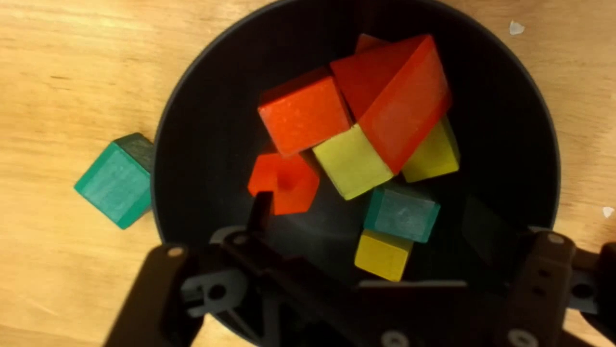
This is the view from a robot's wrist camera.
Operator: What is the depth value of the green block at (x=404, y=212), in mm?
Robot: 186 mm
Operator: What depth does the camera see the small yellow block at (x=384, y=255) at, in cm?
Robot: 19.4 cm
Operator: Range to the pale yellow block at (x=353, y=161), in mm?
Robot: 168 mm
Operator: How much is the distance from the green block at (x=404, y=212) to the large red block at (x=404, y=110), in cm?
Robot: 5.9 cm
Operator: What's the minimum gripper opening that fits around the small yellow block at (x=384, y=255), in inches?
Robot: 1.1 in
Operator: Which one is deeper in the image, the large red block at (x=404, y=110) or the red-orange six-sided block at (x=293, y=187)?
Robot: the red-orange six-sided block
